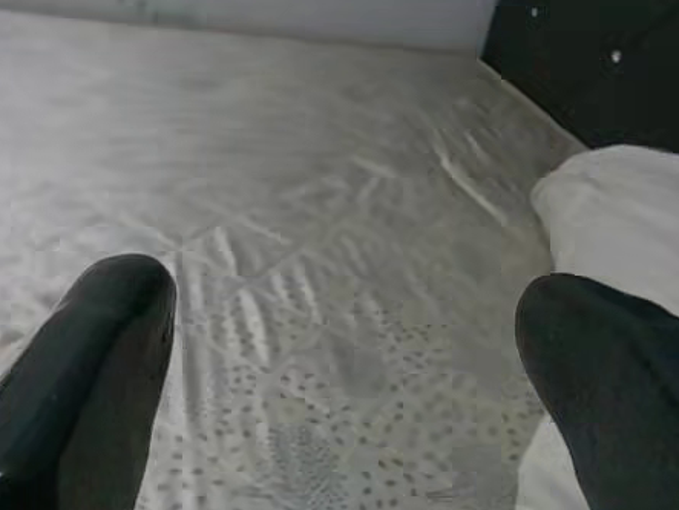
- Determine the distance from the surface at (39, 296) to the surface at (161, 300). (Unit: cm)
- 57.0 cm
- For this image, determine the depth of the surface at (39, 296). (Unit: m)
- 0.597 m
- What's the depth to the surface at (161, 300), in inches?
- 3.7 in
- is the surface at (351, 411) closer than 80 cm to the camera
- yep
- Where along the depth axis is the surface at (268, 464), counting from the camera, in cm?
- 50.4 cm
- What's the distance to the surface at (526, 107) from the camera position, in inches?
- 51.8 in
